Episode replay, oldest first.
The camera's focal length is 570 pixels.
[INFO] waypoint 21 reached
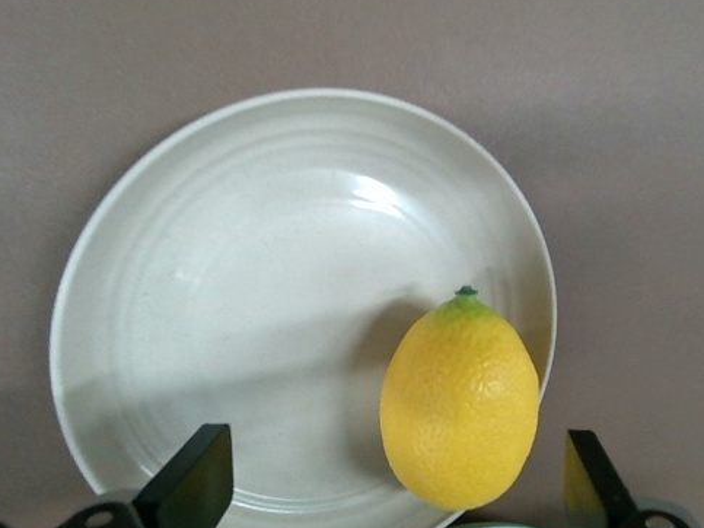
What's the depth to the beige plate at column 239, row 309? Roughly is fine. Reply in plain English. From the viewpoint of this photo, the beige plate at column 239, row 309 is 9 inches away.
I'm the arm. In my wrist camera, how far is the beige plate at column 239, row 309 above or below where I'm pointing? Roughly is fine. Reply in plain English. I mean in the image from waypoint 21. In the eye-in-hand camera, the up/down gap between the gripper's aim and the beige plate at column 239, row 309 is 1 inch up.
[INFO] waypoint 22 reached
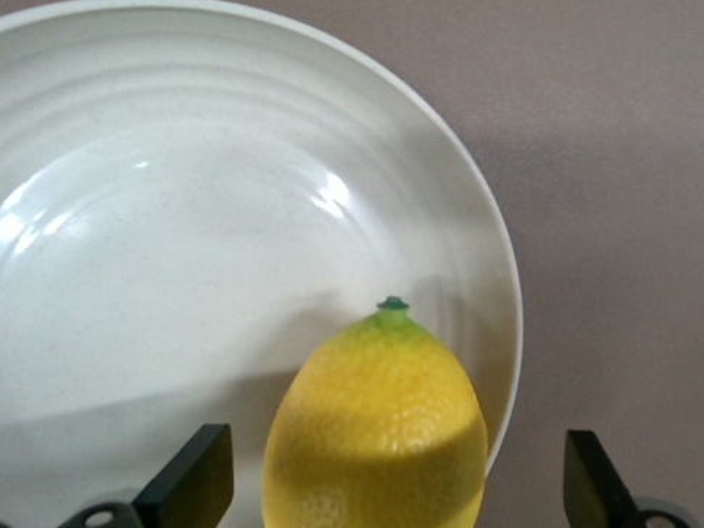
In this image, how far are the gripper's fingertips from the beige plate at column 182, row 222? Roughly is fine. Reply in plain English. From the fingertips, the distance to the beige plate at column 182, row 222 comes to 4 inches.
